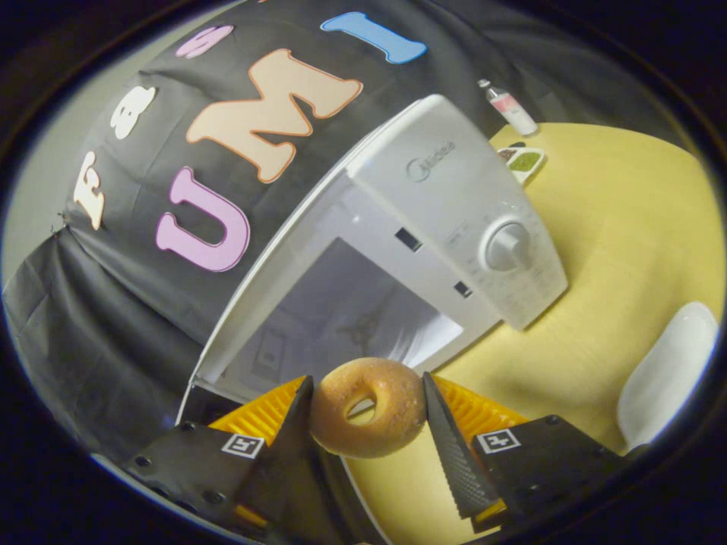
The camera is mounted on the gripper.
Distance, the small divided tray located at (523, 160) to the white microwave located at (425, 227)? Give it in millimetres. Roughly is fine. Leave out the unit.

403

The white microwave located at (425, 227) is how far from the camera? Give it in millimetres. Roughly is fine. Leave out the unit.

140

Please report the distance between the lens and the small divided tray located at (523, 160). Give it in millimetres. Roughly is fine. Leave out the unit.

348

How much extra depth does the surface at (290, 111) have over the surface at (472, 154)? Give it in millimetres. Roughly is fine. Leave out the unit.

316

Tell me the distance between the surface at (280, 152) and the surface at (254, 116). Give it in millimetres. Roughly is fine. Leave out the unit.

136

What's the distance from my viewpoint to the surface at (254, 116)? Give it in millimetres. Roughly is fine. Leave out the unit.

421

